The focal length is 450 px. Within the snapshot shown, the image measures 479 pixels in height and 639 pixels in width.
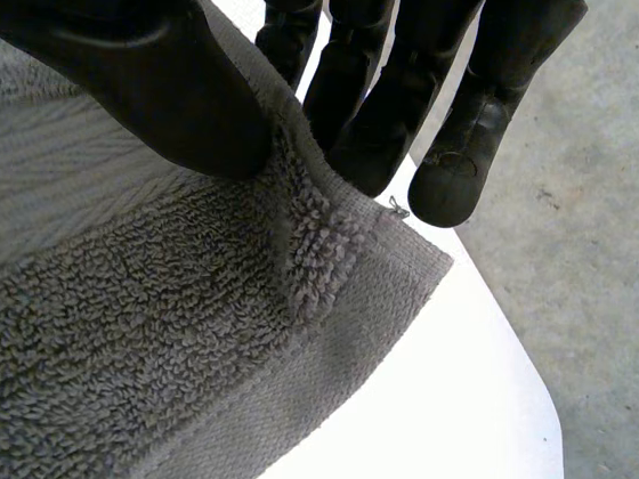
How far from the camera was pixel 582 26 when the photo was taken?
45.7 centimetres

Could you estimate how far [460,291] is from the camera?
0.493m

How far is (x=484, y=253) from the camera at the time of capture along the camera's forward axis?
1.816 feet

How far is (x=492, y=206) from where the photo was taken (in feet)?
1.761

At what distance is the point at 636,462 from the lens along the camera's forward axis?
53.3 centimetres

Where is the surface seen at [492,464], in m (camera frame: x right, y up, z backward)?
(0.138, -0.180, -0.367)

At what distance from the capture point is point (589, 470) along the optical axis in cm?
55.9

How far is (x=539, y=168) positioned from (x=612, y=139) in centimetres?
7.2

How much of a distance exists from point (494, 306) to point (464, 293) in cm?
7.4

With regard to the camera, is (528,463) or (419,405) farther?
(528,463)

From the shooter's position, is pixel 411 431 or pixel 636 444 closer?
pixel 411 431

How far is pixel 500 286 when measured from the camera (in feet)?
1.819

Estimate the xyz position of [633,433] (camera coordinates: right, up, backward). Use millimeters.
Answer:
(356, -220, -527)

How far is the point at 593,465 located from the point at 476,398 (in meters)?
0.279

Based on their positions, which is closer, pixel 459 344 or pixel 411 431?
pixel 411 431

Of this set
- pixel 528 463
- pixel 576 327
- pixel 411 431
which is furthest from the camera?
pixel 576 327

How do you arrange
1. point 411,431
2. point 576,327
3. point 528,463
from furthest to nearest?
point 576,327
point 528,463
point 411,431

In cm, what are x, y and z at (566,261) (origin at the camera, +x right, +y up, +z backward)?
(27.7, -2.5, -51.5)

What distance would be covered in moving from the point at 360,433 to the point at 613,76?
1.416 ft

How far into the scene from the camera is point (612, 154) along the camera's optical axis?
472 millimetres

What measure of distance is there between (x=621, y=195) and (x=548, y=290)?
128 millimetres

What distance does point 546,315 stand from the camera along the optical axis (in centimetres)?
53.9

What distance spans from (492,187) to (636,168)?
138 mm
